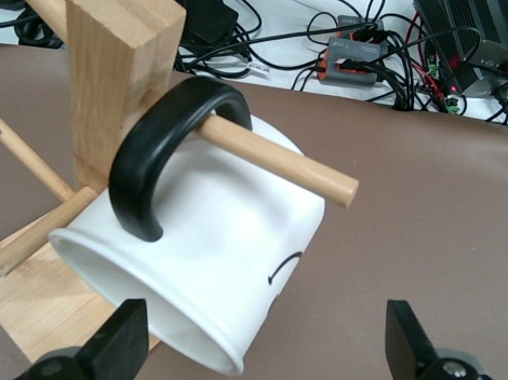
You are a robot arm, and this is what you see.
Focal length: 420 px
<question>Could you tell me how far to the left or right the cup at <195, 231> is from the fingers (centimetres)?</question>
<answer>The arm's lateral step to align the jaws with the cup at <195, 231> is 2.5 cm to the left.</answer>
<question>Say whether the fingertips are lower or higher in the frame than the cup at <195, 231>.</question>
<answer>In the frame, the fingertips appear lower than the cup at <195, 231>.</answer>
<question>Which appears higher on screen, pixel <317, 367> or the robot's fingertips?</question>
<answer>The robot's fingertips are higher in the frame.</answer>
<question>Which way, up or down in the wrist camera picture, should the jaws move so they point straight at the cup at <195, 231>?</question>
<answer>In image space, the end effector points at the cup at <195, 231> after moving up.</answer>
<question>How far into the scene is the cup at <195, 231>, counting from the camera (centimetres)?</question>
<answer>The depth of the cup at <195, 231> is 15.3 cm.</answer>
